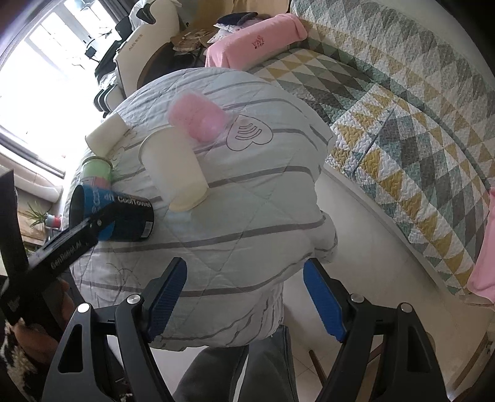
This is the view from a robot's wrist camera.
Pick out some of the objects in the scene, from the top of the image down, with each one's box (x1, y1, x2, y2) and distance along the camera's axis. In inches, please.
pink plastic cup: [168, 91, 230, 142], 8.3 in
white cup: [85, 113, 128, 157], 11.3 in
white cup: [139, 127, 209, 212], 7.8 in
blue cylindrical container: [69, 184, 154, 242], 8.0 in

